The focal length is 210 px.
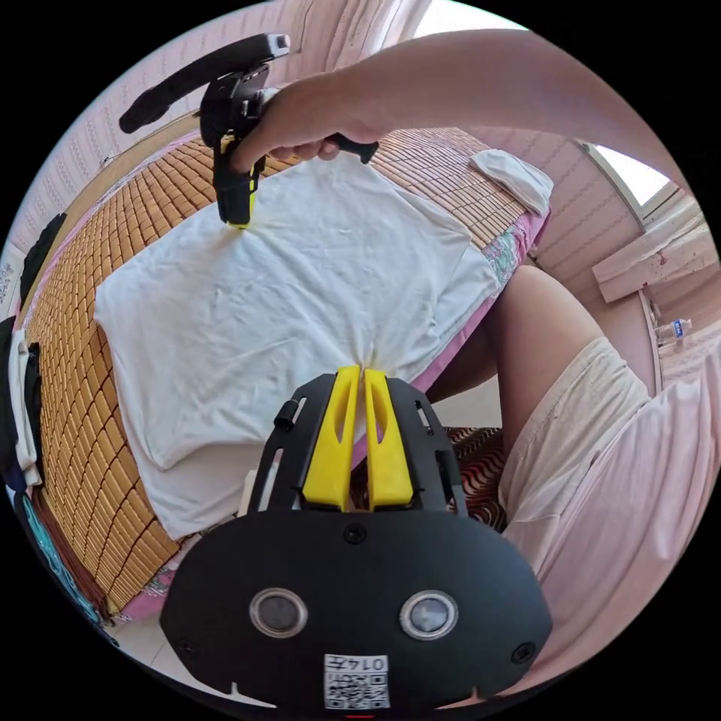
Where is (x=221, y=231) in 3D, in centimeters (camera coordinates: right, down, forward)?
(-17.2, -16.3, 18.7)

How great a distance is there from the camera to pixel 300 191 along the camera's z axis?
21.8cm

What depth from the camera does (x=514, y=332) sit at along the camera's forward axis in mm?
258

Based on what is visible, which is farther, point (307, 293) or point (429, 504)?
point (307, 293)

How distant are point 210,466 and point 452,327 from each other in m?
0.27

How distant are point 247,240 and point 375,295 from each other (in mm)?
158

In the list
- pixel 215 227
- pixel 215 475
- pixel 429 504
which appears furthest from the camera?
pixel 215 227

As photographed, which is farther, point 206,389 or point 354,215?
point 354,215

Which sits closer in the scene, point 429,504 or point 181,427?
point 429,504

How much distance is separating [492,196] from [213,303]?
552mm

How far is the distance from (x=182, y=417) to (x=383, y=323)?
202 millimetres

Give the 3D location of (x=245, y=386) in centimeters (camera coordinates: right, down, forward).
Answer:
(-9.9, 1.6, 15.9)

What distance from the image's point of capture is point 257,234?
0.19m

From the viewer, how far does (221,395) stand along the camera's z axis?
152 millimetres

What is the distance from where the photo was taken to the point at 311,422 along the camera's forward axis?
0.08 m

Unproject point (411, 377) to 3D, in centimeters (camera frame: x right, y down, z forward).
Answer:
(4.4, 0.9, 19.7)

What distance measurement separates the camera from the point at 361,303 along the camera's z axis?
7.61 inches

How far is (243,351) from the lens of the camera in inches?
6.46

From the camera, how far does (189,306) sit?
0.16 metres

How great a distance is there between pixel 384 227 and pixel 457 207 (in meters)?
0.17

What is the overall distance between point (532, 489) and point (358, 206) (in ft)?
1.26

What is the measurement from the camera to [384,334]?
7.57 inches

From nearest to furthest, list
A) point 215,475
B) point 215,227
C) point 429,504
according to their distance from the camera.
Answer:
1. point 429,504
2. point 215,475
3. point 215,227
